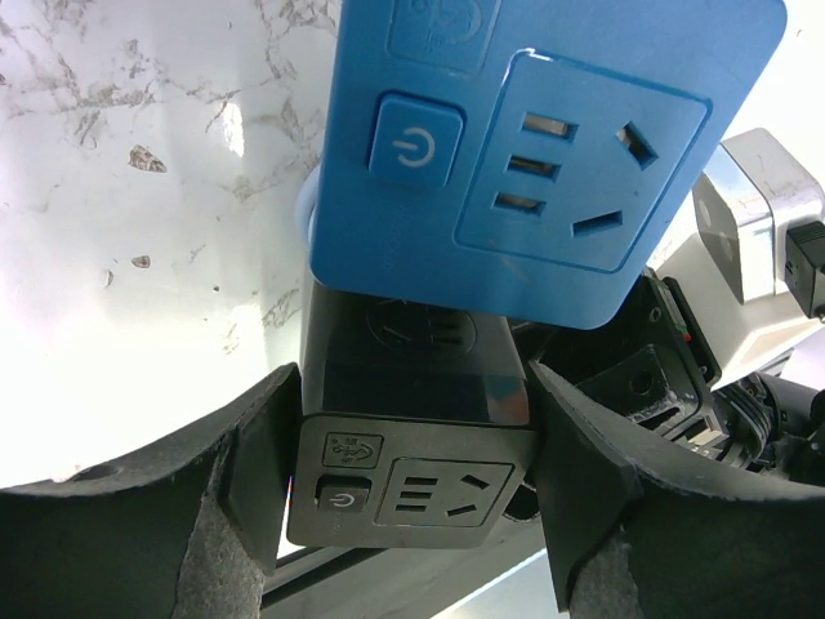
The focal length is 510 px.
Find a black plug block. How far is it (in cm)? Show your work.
Position in the image: (806, 239)
Endpoints: (805, 225), (805, 314)
Apparent size = 314 - 225 = 89 px
Real size ≈ 2.6 cm
Depth = focal length × real size / apparent size = 510 × 2.6 / 89 = 14.9 cm
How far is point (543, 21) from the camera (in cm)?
7.4
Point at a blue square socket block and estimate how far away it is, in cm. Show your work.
Position in the image: (517, 148)
Endpoints: (328, 123), (701, 166)
Apparent size = √((701 - 328)² + (166 - 123)²) = 375 px
Real size ≈ 6.6 cm
Depth = focal length × real size / apparent size = 510 × 6.6 / 375 = 9.0 cm
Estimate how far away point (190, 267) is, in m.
0.179
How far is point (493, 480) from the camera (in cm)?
12.4
